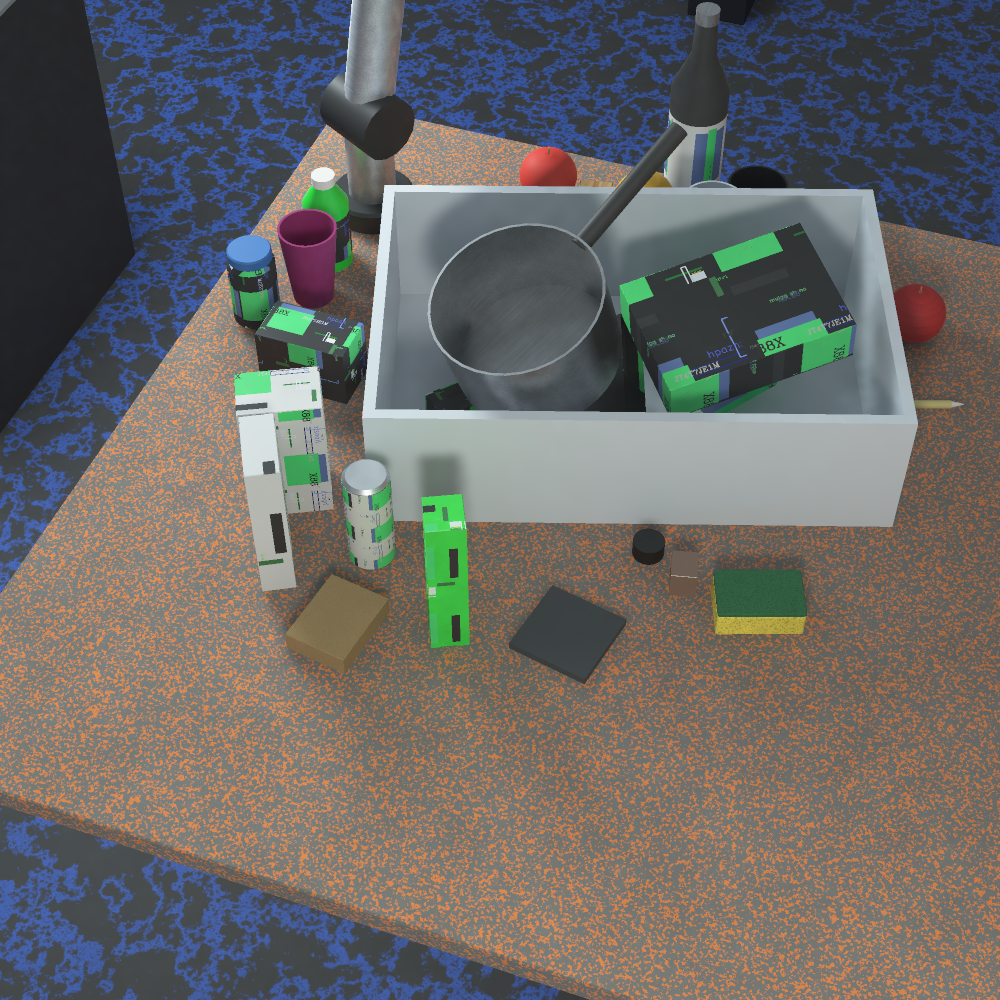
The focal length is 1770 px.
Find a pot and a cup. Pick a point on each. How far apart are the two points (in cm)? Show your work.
Pot: pixel (536, 308), depth ≈ 205.7 cm
Cup: pixel (309, 255), depth ≈ 220.4 cm
Gap in the image plane ≈ 29.1 cm
Depth gap = 220.4 - 205.7 = 14.7 cm
Straight-line distance = sqrt(gap in the image plane^2 + depth gap^2) = sqrt(29.1^2 + 14.7^2) = 32.6 cm
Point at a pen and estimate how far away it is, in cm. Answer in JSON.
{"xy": [935, 404], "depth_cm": 215.4}
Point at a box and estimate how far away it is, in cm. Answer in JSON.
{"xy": [293, 430], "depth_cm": 194.8}
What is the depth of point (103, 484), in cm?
208.1
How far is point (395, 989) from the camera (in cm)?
261.5
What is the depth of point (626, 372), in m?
2.05
